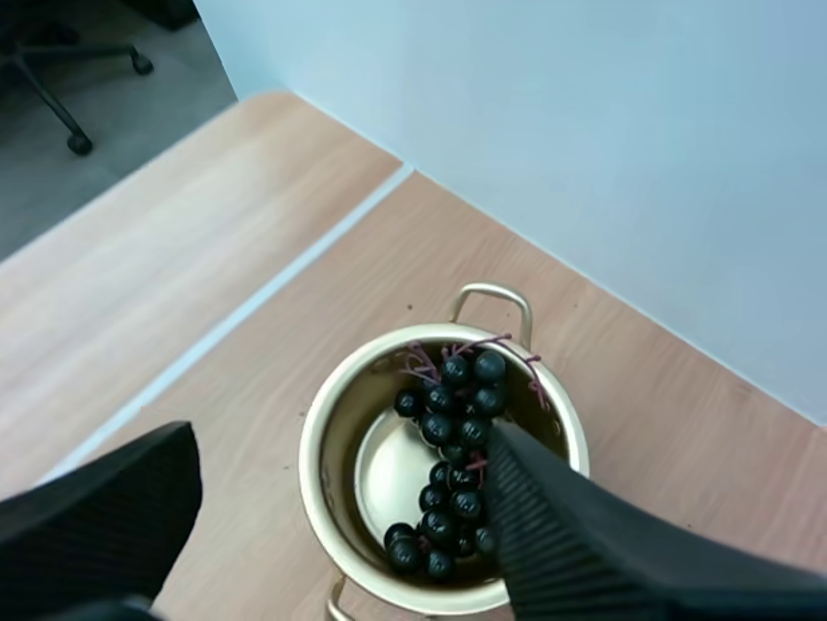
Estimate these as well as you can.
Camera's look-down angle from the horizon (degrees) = 61
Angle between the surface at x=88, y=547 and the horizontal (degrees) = 87
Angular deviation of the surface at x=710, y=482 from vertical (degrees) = 90
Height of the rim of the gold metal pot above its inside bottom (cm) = 7
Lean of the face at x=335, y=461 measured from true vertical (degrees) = 9
